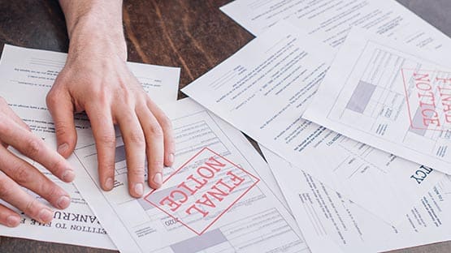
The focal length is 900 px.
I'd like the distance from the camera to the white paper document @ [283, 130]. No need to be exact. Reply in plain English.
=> From the lens, the white paper document @ [283, 130] is about 1031 millimeters away.
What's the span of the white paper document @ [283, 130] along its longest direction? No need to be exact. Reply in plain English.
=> Based on the photo, the length of the white paper document @ [283, 130] is estimated at 270 millimeters.
